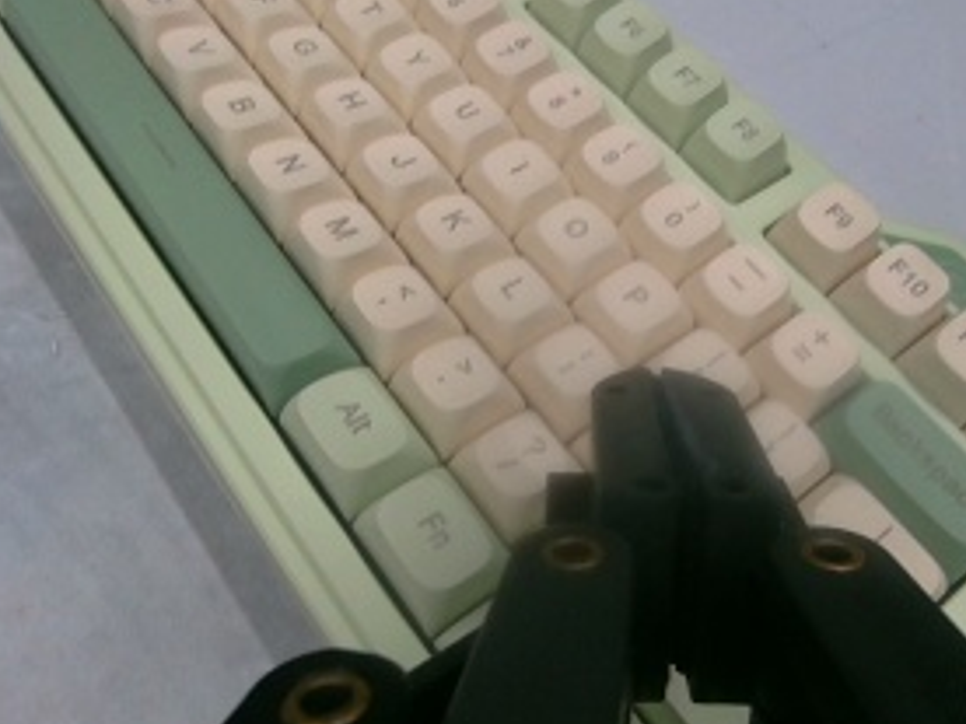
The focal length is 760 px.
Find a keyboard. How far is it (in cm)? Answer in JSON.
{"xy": [428, 204], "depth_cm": 14.7}
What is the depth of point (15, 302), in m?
0.153
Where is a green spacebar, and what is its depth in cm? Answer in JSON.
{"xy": [281, 341], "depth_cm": 12.9}
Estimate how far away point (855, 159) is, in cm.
22.7
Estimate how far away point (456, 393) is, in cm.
12.8
